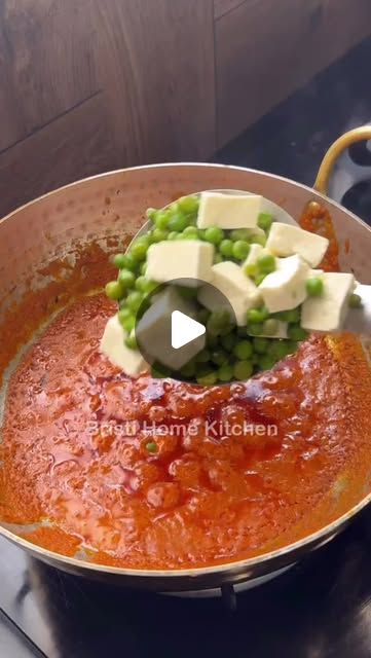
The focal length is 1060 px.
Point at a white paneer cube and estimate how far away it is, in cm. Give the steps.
Pixel: (163, 330)
Opposite edges: (164, 288), (172, 369)
Apparent size = sqrt((172 - 164)^2 + (369 - 288)^2) = 81 px
True size ≈ 3.7 cm
Depth = focal length * true size / apparent size = 1060 * 3.7 / 81 = 48.4 cm
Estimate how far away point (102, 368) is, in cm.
60.9
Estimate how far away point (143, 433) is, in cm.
56.8
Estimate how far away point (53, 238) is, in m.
0.630
